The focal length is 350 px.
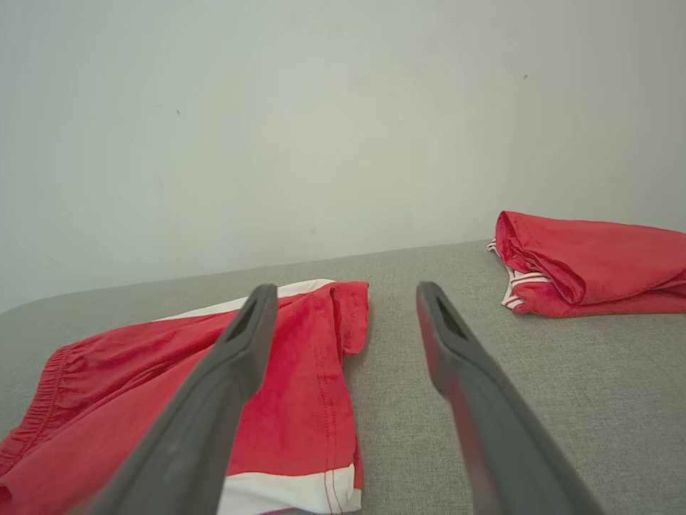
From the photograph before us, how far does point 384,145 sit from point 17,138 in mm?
694

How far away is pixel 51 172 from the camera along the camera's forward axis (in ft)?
2.298

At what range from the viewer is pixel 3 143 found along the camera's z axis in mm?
688

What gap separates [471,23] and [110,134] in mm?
636

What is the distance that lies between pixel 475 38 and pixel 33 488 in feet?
2.261

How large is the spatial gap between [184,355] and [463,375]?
0.291m

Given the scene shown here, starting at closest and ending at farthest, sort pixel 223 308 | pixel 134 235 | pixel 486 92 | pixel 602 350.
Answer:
1. pixel 602 350
2. pixel 223 308
3. pixel 486 92
4. pixel 134 235

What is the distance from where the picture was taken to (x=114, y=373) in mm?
297

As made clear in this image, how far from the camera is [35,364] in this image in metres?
0.383

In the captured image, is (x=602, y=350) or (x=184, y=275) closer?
(x=602, y=350)

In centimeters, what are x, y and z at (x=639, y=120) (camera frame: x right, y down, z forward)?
(47.3, -22.0, 54.0)

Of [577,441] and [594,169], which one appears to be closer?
[577,441]

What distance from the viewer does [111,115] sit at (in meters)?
0.646

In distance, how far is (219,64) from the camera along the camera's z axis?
0.593 meters

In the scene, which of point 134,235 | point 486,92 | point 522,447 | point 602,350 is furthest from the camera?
point 134,235

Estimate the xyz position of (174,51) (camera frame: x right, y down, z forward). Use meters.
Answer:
(-0.274, -0.332, 0.595)

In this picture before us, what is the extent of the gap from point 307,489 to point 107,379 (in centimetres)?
20.7

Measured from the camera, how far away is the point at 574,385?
23.2 centimetres

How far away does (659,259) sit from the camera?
29.7 cm

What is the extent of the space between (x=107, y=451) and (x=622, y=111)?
76.1cm

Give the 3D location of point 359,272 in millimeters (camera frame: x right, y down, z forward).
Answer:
(20, 19, 450)

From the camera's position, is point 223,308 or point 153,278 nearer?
point 223,308

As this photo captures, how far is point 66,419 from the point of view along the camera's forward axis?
0.280 metres
